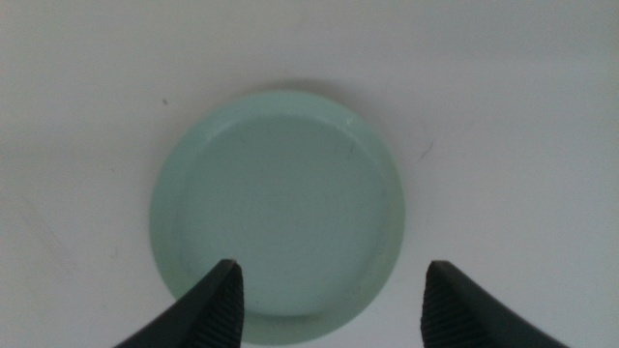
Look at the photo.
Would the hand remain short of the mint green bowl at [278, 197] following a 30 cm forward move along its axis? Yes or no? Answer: No.
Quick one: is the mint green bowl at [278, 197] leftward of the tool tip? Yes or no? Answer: Yes.
